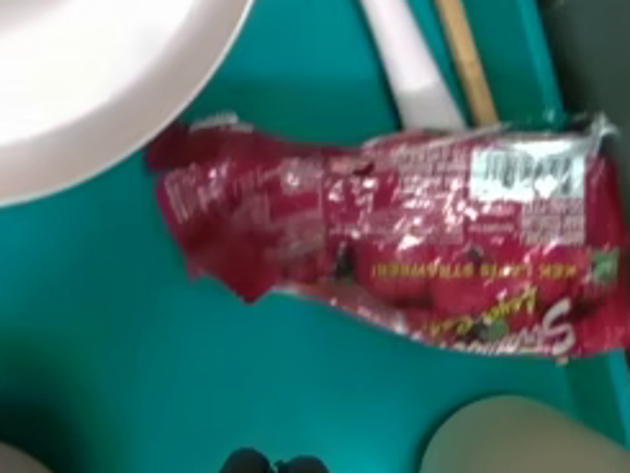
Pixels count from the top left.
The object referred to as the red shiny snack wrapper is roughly 0.127 meters long.
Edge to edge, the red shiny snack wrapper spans 0.054 meters.
